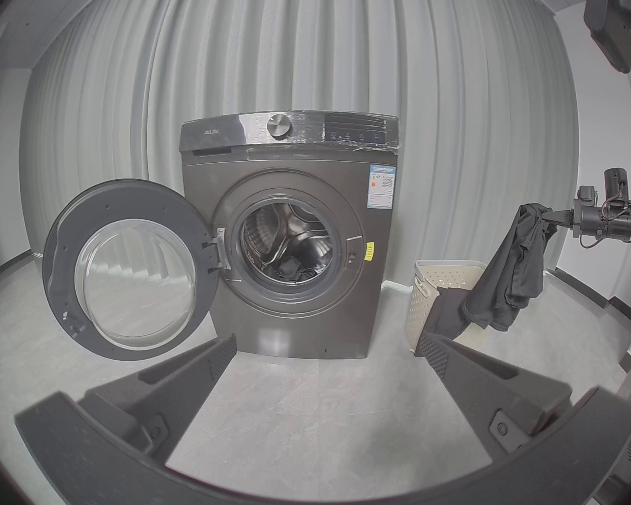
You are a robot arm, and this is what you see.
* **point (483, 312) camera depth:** 45.2 centimeters
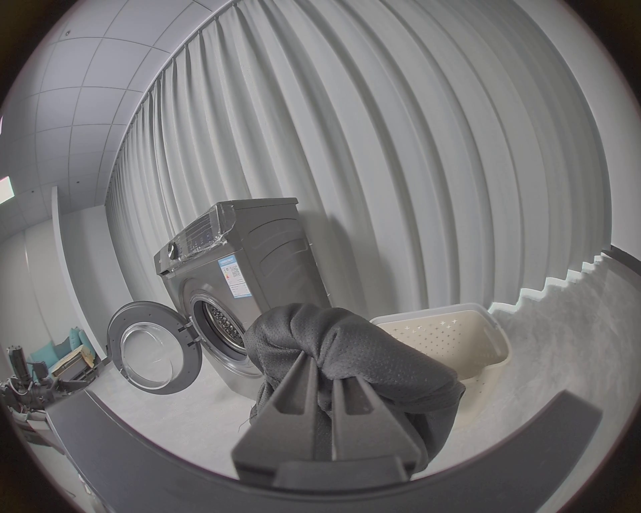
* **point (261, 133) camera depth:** 84.2 centimeters
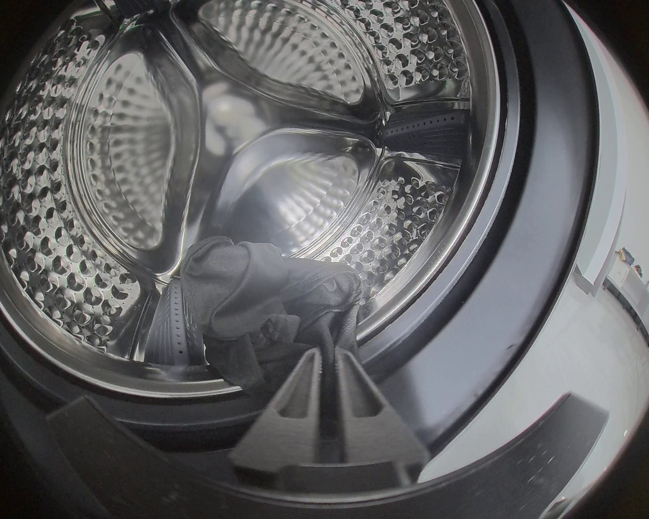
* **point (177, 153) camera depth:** 15.2 centimeters
